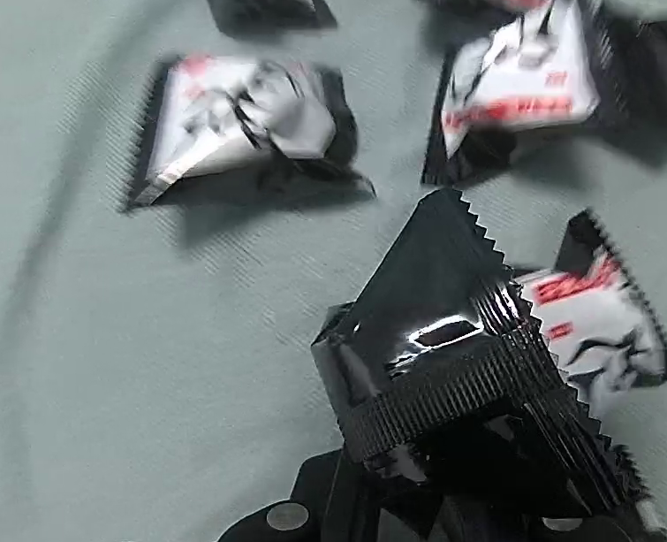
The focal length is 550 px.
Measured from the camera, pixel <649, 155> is 16.2 cm away.
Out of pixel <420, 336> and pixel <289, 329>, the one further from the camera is pixel <289, 329>.
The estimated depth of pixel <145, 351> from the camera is 15.0 cm.
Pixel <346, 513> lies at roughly 7.9 cm from the camera.
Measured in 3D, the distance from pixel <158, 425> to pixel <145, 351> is 2.1 cm.
